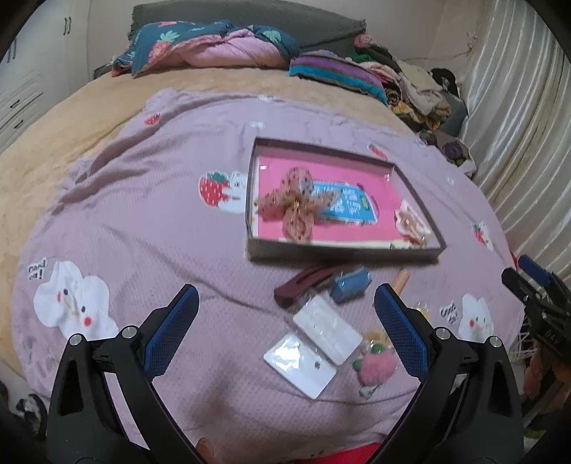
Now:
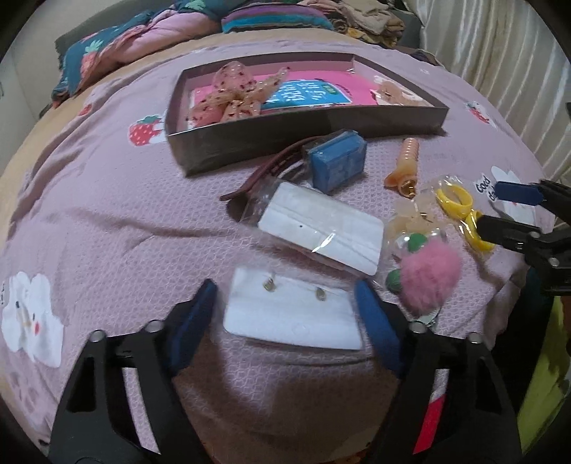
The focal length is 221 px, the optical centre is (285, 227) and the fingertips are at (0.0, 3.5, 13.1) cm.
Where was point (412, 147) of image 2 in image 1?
[403, 278]
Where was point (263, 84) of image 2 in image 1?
[320, 199]
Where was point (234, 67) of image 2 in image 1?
[301, 172]
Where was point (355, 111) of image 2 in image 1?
[374, 250]
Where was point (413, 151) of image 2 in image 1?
[402, 281]
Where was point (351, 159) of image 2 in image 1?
[358, 288]
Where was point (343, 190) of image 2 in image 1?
[347, 302]
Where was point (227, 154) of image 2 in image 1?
[283, 256]
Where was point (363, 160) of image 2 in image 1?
[365, 287]
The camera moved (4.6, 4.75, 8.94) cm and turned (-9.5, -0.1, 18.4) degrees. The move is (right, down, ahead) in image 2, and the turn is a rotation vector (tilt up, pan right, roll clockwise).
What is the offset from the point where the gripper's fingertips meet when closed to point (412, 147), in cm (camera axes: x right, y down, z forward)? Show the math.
Match in image 1: (403, 278)
Lens distortion: too large to triangulate
Estimated depth ≈ 17.2 cm
Right of the camera ≈ 11.9 cm
Down from the camera ≈ -7.5 cm
Offset = (right, down, depth) - fingertips = (11.9, -7.5, 17.2) - (0.0, 3.5, 13.1) = (11.9, -11.0, 4.1) cm
Is that point where the fingertips would close? no
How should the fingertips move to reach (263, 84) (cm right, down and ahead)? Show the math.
Match in image 1: (320, 199)
Lens distortion: too large to triangulate
Estimated depth ≈ 18.8 cm
Right of the camera ≈ -2.2 cm
Down from the camera ≈ -14.5 cm
Offset = (right, down, depth) - fingertips = (-2.2, -14.5, 18.8) - (0.0, 3.5, 13.1) = (-2.2, -18.0, 5.7) cm
Is that point where the fingertips would close? no
